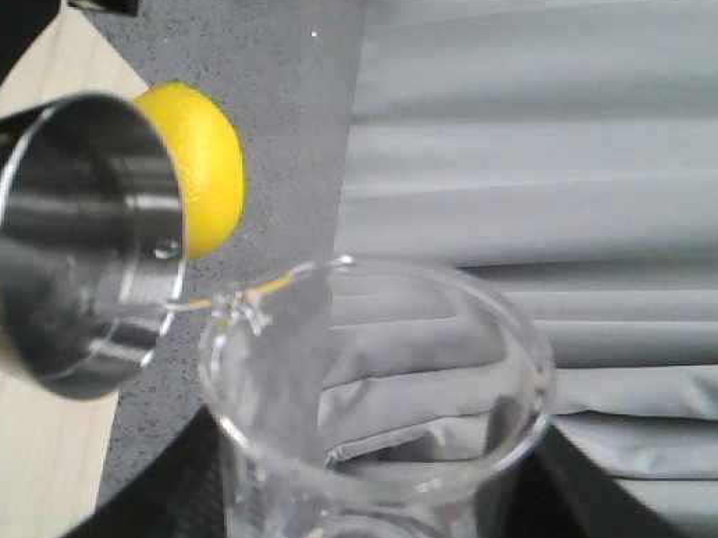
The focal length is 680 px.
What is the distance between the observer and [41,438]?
293 millimetres

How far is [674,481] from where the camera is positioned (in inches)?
21.29

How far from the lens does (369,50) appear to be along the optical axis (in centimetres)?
82.1

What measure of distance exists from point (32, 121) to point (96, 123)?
2.0 centimetres

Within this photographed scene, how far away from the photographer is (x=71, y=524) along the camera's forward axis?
31.0cm

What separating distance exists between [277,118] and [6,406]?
363mm

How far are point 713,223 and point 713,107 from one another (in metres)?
0.163

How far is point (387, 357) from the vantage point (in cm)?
13.4

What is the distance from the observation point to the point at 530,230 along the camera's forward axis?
669mm

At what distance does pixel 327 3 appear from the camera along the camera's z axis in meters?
0.703

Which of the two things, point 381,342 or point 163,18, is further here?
point 163,18

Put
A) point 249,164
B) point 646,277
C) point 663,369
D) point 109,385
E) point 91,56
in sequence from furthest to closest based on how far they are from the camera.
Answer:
point 646,277
point 663,369
point 249,164
point 91,56
point 109,385

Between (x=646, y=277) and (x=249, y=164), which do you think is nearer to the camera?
(x=249, y=164)

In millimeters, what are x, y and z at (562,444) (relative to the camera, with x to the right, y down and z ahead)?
(29, 25, 97)

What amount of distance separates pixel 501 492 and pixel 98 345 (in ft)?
0.224

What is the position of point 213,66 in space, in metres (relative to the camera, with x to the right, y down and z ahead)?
(-0.101, -0.141, 0.475)

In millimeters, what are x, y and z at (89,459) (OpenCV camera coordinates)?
(-125, 89, 322)

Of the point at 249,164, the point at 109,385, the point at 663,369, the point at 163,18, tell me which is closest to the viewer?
the point at 109,385

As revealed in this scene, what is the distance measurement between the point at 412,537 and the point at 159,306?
59 millimetres

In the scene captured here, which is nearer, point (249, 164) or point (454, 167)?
point (249, 164)

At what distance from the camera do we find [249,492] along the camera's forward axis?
0.091 metres

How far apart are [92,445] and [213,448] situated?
25.7 cm

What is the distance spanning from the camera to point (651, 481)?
1.784 feet
